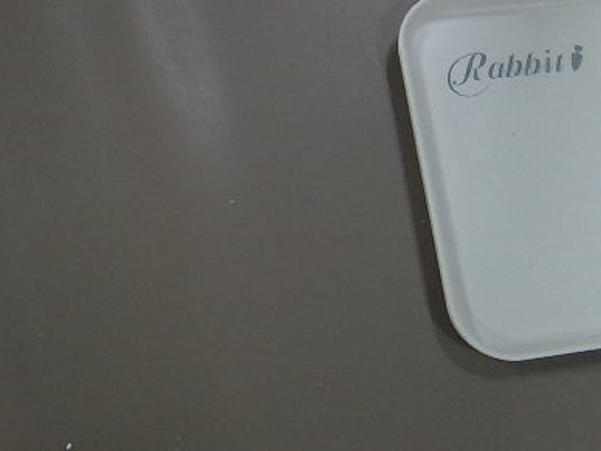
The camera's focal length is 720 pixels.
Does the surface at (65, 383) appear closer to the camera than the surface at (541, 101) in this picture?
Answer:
yes
